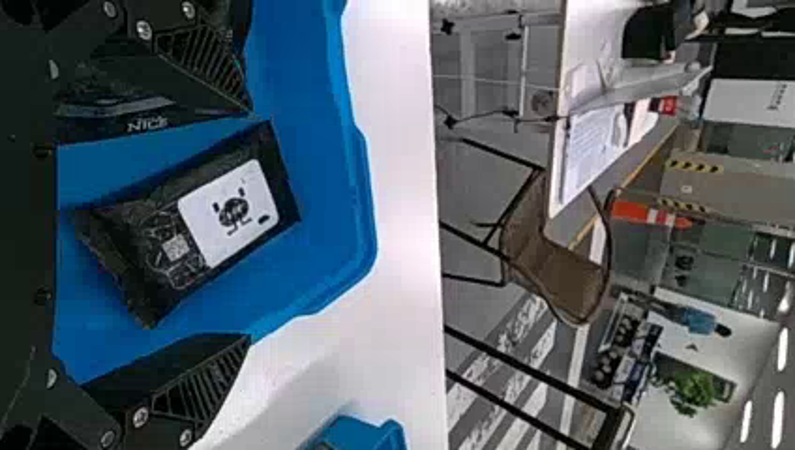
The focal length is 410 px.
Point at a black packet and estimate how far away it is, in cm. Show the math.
Location: (173, 235)
Opposite edges: (109, 271), (287, 187)
Span in pixels = sqrt((287 - 109)^2 + (271 - 187)^2) = 197 px
Real span ≈ 13.3 cm
Depth = focal length * real span / span in pixels = 410 * 13.3 / 197 = 27.7 cm
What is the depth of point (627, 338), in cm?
756.5
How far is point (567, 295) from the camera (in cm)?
177.2
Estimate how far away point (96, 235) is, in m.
0.232
